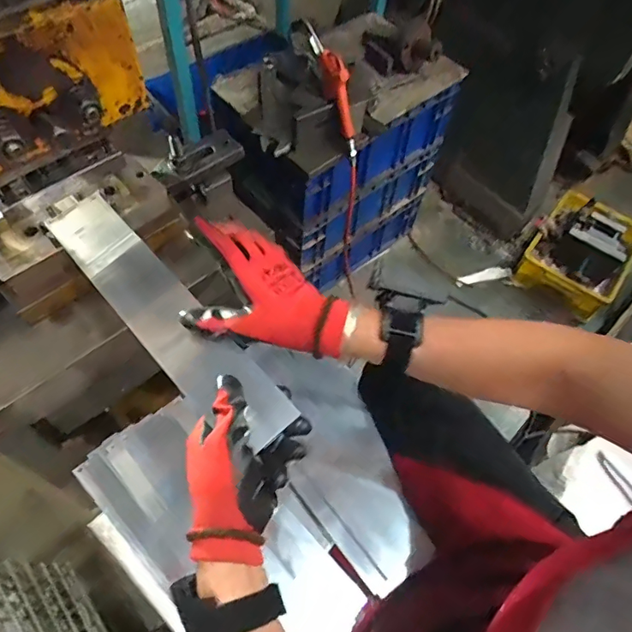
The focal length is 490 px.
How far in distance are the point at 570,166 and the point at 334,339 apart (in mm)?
1539

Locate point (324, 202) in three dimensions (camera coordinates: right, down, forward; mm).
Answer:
(19, -243, 1044)

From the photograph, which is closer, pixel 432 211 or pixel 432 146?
pixel 432 146

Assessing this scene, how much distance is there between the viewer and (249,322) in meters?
0.411

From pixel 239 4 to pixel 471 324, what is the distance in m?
2.107

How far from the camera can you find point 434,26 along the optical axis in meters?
1.331

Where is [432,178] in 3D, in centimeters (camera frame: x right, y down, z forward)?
(38.6, -45.3, 160.5)

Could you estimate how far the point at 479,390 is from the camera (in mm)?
419

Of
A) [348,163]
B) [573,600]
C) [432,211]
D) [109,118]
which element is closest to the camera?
[573,600]

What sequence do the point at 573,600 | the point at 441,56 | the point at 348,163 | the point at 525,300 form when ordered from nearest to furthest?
the point at 573,600 → the point at 348,163 → the point at 441,56 → the point at 525,300

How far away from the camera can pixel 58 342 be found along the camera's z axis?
0.522 meters

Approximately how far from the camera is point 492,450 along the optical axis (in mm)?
549

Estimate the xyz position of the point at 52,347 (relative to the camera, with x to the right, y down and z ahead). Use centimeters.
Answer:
(-28.0, 3.3, 52.0)

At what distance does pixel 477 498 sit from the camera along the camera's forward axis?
516mm

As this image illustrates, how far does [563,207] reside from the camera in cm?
144.9

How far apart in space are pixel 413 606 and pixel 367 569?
60 mm

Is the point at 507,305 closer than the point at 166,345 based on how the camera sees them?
No

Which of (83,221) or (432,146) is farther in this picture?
(432,146)

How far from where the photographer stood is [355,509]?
0.564 m

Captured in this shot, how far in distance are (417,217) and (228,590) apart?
1419mm

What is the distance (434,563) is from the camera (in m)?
0.539

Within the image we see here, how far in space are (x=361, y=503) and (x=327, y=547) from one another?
6.5 centimetres

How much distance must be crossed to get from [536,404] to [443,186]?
51.57 inches
